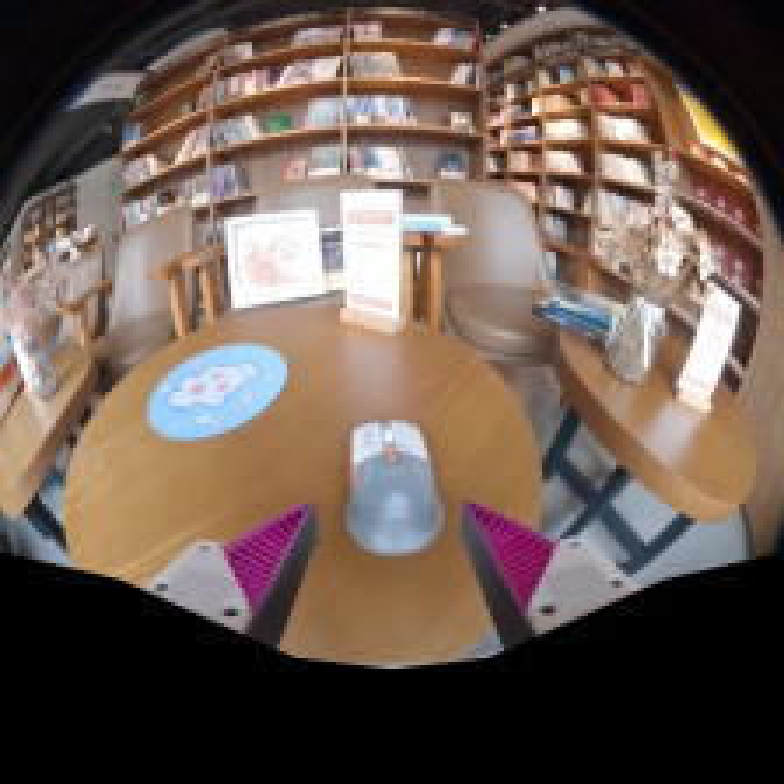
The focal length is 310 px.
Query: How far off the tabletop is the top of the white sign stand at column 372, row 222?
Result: 19.8 cm.
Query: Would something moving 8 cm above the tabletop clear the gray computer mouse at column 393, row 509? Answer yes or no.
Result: Yes.
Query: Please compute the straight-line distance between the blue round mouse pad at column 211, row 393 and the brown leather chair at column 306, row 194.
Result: 88.8 cm.
